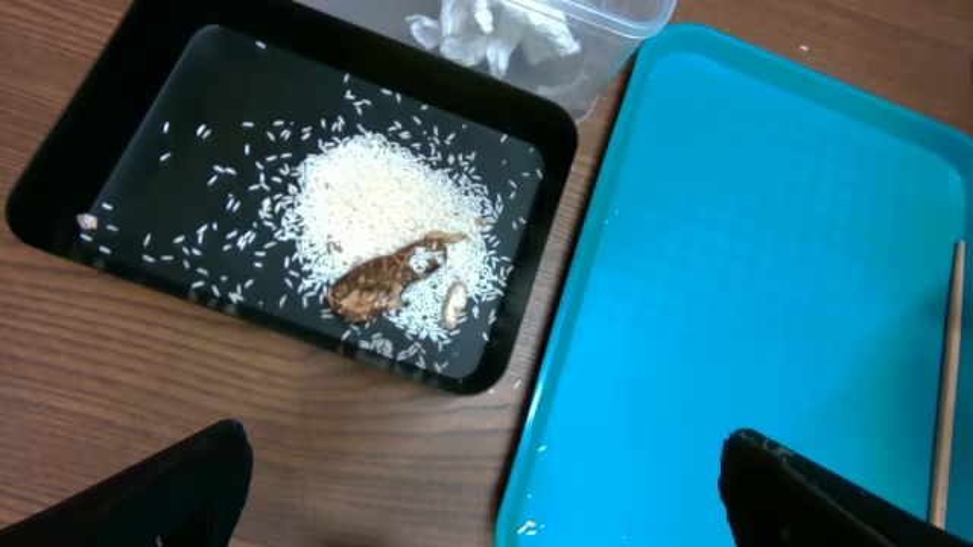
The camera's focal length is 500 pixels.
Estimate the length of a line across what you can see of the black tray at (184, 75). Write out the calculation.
Physical size ≈ 26.8 cm
Edge pixels: (77, 94), (539, 256)
Size in pixels = √((539 - 77)² + (256 - 94)²) = 490 px
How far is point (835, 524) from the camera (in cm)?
6.6
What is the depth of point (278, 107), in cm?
31.5
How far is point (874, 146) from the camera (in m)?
0.383
